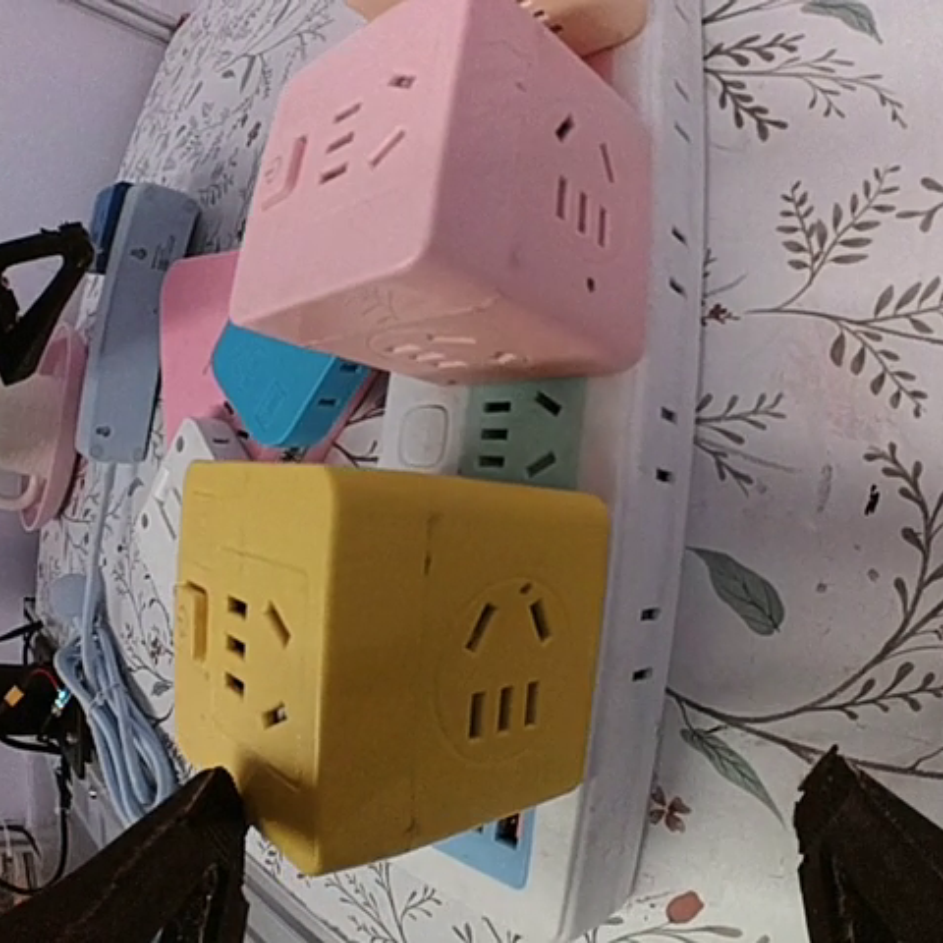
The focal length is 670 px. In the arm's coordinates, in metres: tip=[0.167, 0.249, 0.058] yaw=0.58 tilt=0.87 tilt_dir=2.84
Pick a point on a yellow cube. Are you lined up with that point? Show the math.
Yellow cube: pixel (388, 629)
Where the gripper would land, going straight down: (687, 735)
Error right in the picture ≈ -0.006 m
Error up in the picture ≈ 0.029 m
Picture right, in the arm's axes = (cos(yaw), sin(yaw)) = (cos(0.58), sin(0.58)) = (0.836, 0.548)
Picture up, in the arm's axes = (-sin(yaw), cos(yaw)) = (-0.548, 0.836)
Move = error right × picture right + error up × picture up = -0.006 × (0.836, 0.548) + 0.029 × (-0.548, 0.836) = (-0.021, 0.021) m
Goal = tip + move = (0.167, 0.249) + (-0.021, 0.021) = (0.146, 0.270) m
Length of the move = √((-0.021)² + 0.021²) = 0.030 m
Lined up (within 0.02 m)? 0.030 ≥ 0.02, so no
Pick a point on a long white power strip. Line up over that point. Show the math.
Long white power strip: pixel (584, 835)
Where the gripper would land, going straight down: (687, 735)
Error right in the picture ≈ -0.010 m
Error up in the picture ≈ -0.016 m
Picture right, in the arm's axes = (cos(yaw), sin(yaw)) = (cos(0.58), sin(0.58)) = (0.836, 0.548)
Picture up, in the arm's axes = (-sin(yaw), cos(yaw)) = (-0.548, 0.836)
Move = error right × picture right + error up × picture up = -0.010 × (0.836, 0.548) + (-0.016) × (-0.548, 0.836) = (0.000, -0.019) m
Goal = tip + move = (0.167, 0.249) + (0.000, -0.019) = (0.167, 0.230) m
Length of the move = √(0.000² + (-0.019)²) = 0.019 m
Lined up before the move (within 0.02 m)? 0.019 < 0.02, so yes
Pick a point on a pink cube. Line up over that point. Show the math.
Pink cube: pixel (448, 226)
Where the gripper would land, going straight down: (687, 735)
Error right in the picture ≈ 0.007 m (as if seen from straight overhead; perspective puts the point's pixel left of the landing spot)
Error up in the picture ≈ 0.082 m
Picture right, in the arm's axes = (cos(yaw), sin(yaw)) = (cos(0.58), sin(0.58)) = (0.836, 0.548)
Picture up, in the arm's axes = (-sin(yaw), cos(yaw)) = (-0.548, 0.836)
Move = error right × picture right + error up × picture up = 0.007 × (0.836, 0.548) + 0.082 × (-0.548, 0.836) = (-0.039, 0.072) m
Goal = tip + move = (0.167, 0.249) + (-0.039, 0.072) = (0.128, 0.321) m
Length of the move = √((-0.039)² + 0.072²) = 0.082 m
Lined up before the move (within 0.02 m)? 0.082 ≥ 0.02, so no
